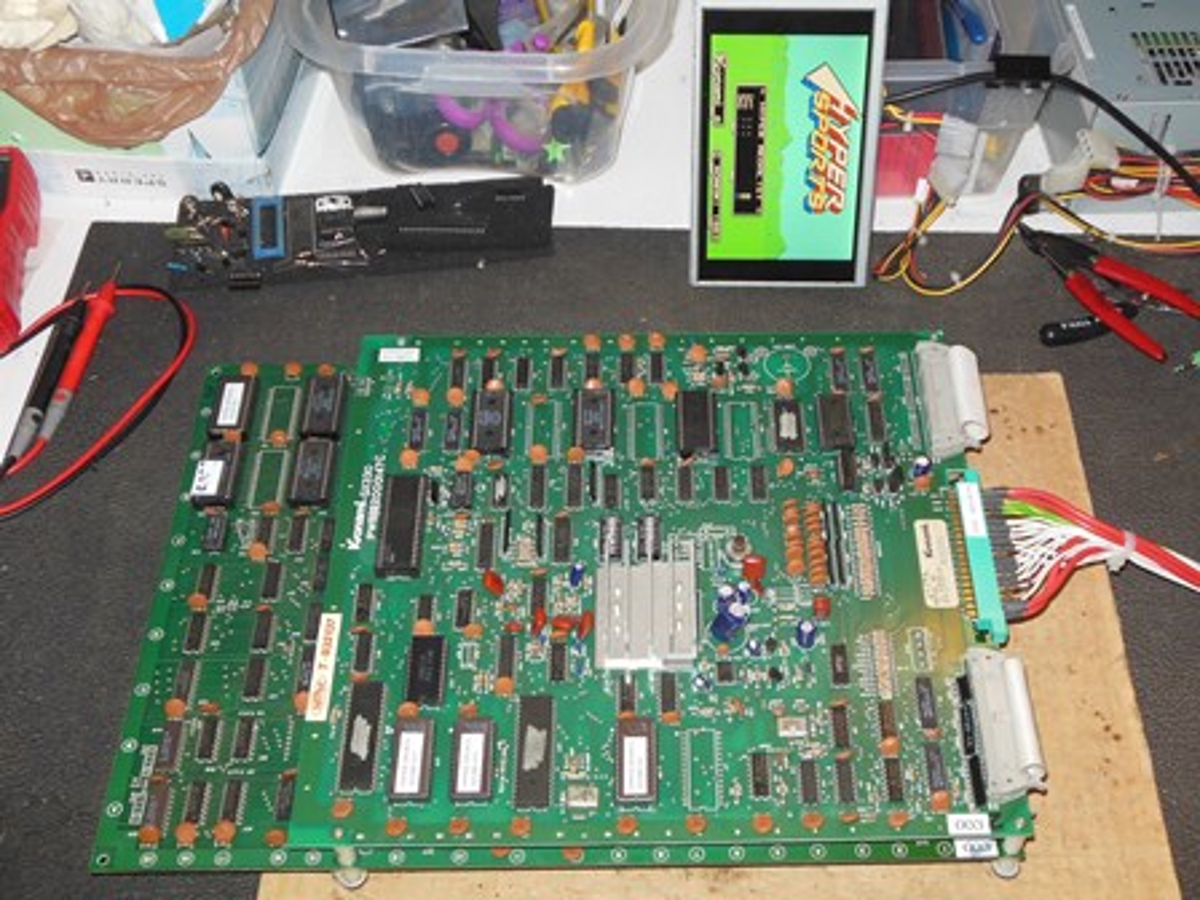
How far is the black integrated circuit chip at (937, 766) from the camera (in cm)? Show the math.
Endpoints: (932, 741), (939, 791)
Actual span: about 2.2 cm
Span in pixels = sqrt((939 - 932)^2 + (791 - 741)^2) = 50 px
Focal length: about 1320 px
Distance from the camera = focal length * actual span / span in pixels = 1320 * 2.2 / 50 = 58.1 cm
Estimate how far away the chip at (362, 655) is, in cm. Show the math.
Endpoints: (365, 629), (360, 677)
Actual span: about 2.3 cm
Span in pixels = sqrt((365 - 360)^2 + (677 - 629)^2) = 48 px
Distance from the camera = focal length * actual span / span in pixels = 1320 * 2.3 / 48 = 63.2 cm
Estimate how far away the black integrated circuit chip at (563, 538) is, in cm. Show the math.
Endpoints: (561, 515), (561, 562)
Actual span: about 2.3 cm
Span in pixels = 562 - 515 = 47 px
Distance from the camera = focal length * actual span / span in pixels = 1320 * 2.3 / 47 = 64.6 cm
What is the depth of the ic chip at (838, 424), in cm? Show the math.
Endpoints: (834, 392), (838, 450)
Actual span: about 3.0 cm
Span in pixels = sqrt((838 - 834)^2 + (450 - 392)^2) = 58 px
Distance from the camera = focal length * actual span / span in pixels = 1320 * 3.0 / 58 = 68.3 cm
